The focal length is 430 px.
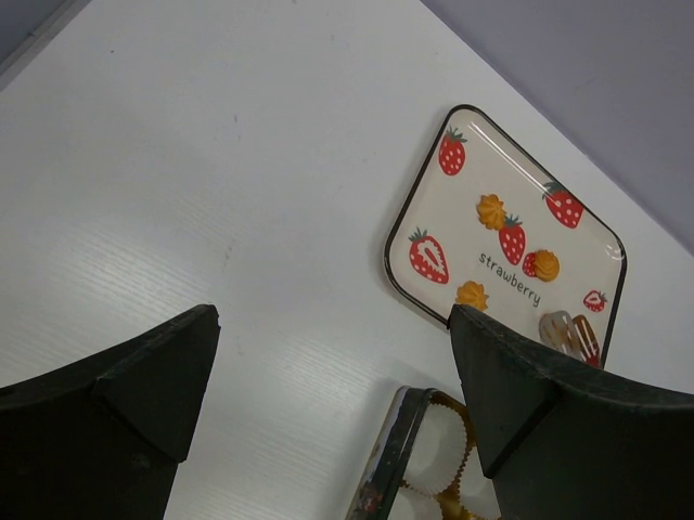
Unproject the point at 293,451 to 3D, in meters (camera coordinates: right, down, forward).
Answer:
(-0.050, 0.165, 0.376)

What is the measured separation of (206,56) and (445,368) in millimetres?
395

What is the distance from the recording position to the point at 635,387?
0.075m

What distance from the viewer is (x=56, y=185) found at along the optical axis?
32.8 centimetres

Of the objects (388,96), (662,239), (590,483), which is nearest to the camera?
(590,483)

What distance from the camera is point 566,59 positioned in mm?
527

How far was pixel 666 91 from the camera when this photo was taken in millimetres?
512

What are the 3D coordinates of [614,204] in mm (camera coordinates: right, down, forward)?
(402, -94, 640)

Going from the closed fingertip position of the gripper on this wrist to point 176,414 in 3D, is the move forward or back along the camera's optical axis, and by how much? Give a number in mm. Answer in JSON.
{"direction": "back", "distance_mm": 35}

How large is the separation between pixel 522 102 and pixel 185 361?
599 millimetres

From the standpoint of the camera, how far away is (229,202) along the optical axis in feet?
1.262

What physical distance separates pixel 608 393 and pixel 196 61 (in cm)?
42.9

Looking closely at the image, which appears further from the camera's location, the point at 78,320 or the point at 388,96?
the point at 388,96

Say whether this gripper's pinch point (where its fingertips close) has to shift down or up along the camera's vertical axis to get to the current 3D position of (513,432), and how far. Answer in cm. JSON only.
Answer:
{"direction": "down", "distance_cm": 2.2}

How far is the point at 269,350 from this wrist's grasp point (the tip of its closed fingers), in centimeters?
24.7

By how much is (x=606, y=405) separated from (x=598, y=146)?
0.677 m

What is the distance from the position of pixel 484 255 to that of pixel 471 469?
0.236m

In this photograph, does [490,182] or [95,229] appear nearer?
[95,229]

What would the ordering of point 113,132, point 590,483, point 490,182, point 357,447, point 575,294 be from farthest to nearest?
1. point 575,294
2. point 490,182
3. point 357,447
4. point 113,132
5. point 590,483

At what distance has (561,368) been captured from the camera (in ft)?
0.283

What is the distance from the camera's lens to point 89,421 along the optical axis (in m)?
0.077

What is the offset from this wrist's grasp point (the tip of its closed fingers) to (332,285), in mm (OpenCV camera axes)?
(-11, 3, 267)

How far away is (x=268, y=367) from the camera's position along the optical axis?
37.7cm

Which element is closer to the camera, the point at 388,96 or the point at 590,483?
the point at 590,483

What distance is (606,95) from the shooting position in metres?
0.547

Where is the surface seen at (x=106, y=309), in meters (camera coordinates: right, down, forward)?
(-0.190, 0.034, 0.330)

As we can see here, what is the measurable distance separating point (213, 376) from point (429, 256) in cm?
25.5
